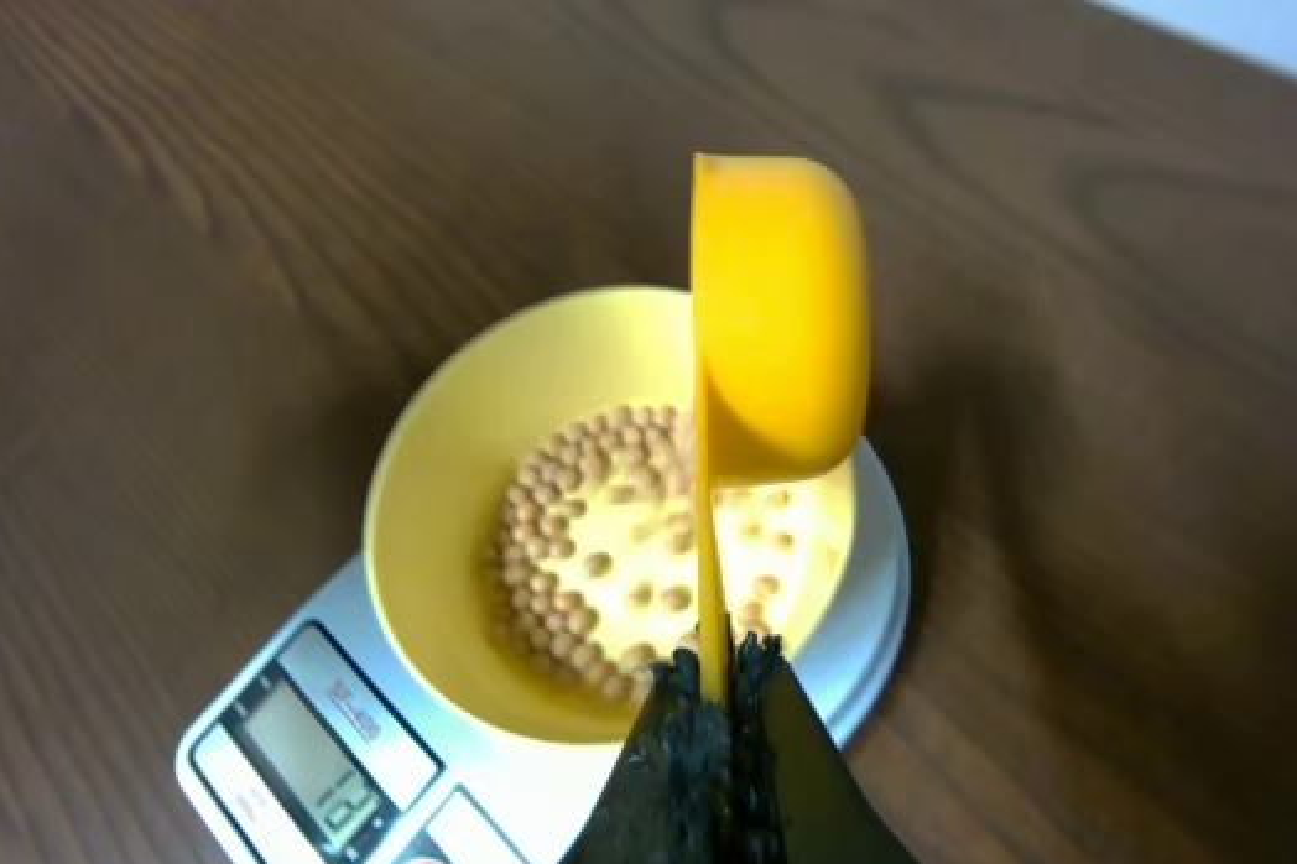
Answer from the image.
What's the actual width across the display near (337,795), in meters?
0.019 m
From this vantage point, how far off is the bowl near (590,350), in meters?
0.226 m
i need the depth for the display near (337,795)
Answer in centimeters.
23.0 cm
